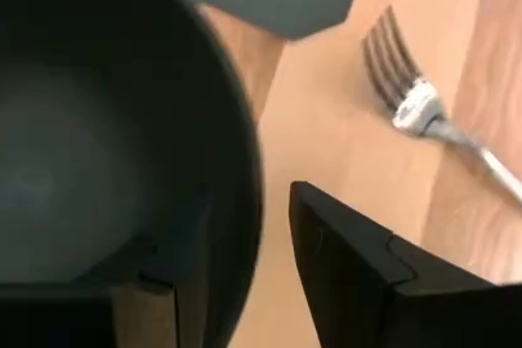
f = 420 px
the silver fork at x=407, y=93 vert. offset from the gripper's centerline, wrist cam: 0.005 meters up.
remaining stroke from the gripper tips to the silver fork at x=407, y=93: 0.094 meters.
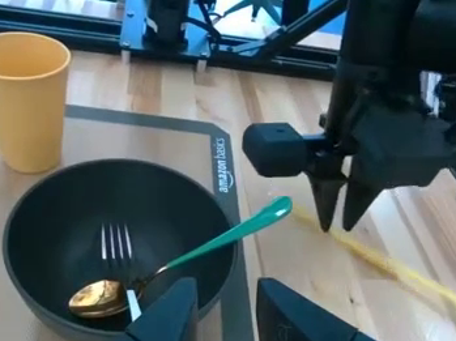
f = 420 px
the spoon at x=99, y=301 vert. offset from the gripper's centerline, wrist cam: 0.098 meters down.
remaining stroke from the gripper tips to the black bowl at x=133, y=194: 0.236 meters.
